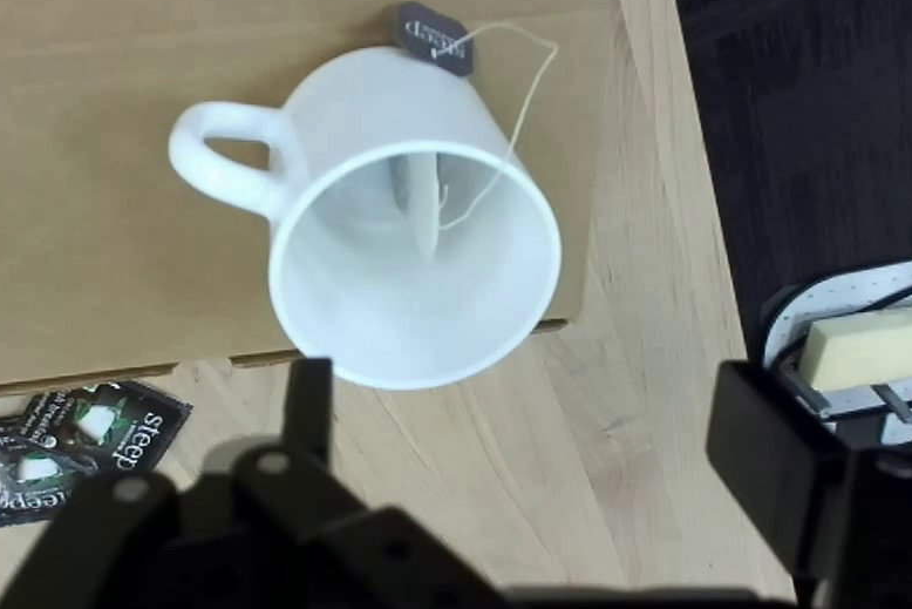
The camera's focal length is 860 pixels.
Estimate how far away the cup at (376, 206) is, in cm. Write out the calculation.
Real size ~ 10.5 cm
Endpoints: (297, 87), (483, 367)
Size in pixels = sqrt((483 - 297)**2 + (367 - 87)**2) = 336 px
Distance = focal length * real size / size in pixels = 860 * 10.5 / 336 = 26.9 cm
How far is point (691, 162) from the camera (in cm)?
41.7
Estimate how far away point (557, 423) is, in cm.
50.1
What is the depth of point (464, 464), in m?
0.510
